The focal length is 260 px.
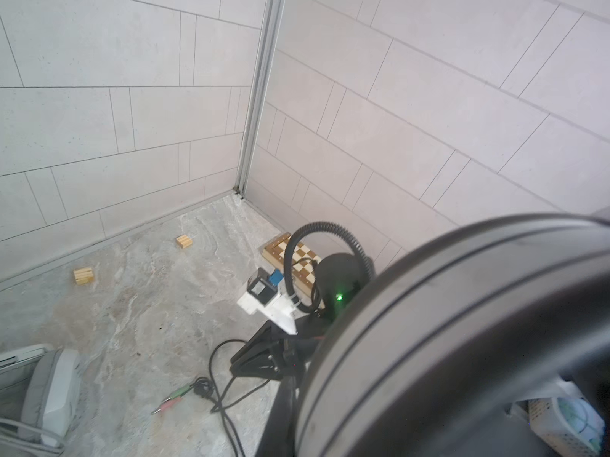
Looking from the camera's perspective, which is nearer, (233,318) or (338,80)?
(233,318)

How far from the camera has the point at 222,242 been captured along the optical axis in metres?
0.75

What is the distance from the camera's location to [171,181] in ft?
2.39

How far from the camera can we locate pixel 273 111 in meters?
0.81

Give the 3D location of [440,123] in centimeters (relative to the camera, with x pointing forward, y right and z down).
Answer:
(60.0, 30.3, -22.0)

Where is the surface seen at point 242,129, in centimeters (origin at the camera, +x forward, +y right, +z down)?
(84.8, -20.7, -29.9)

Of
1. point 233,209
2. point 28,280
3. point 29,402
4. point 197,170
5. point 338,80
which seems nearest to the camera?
point 29,402

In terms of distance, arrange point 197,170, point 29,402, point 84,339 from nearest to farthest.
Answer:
1. point 29,402
2. point 84,339
3. point 197,170

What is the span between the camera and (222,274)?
670 millimetres

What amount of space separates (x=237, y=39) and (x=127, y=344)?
70.1cm

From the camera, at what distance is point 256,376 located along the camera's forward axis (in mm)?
343

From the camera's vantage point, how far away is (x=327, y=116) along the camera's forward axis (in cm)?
72.9

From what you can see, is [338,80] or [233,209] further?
[233,209]

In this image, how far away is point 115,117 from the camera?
1.723 ft

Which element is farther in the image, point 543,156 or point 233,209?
point 233,209

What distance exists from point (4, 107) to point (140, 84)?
214mm

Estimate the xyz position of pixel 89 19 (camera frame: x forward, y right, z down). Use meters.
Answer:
(0.421, -0.349, -0.317)

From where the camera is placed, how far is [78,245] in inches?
23.32

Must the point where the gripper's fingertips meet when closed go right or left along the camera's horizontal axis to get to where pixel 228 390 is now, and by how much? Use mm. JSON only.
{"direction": "left", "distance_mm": 146}

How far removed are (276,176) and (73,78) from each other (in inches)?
21.62

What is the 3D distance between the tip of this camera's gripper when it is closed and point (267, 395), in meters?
0.49

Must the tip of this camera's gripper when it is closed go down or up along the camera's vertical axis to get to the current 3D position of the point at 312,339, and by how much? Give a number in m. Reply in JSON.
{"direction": "down", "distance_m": 0.081}

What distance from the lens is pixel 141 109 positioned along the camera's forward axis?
559 mm

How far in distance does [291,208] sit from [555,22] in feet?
2.30

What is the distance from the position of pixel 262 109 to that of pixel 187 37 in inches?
11.45

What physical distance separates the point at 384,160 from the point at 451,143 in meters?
0.15

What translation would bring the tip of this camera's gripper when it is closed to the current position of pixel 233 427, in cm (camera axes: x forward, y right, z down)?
(35.3, -12.6, 28.3)
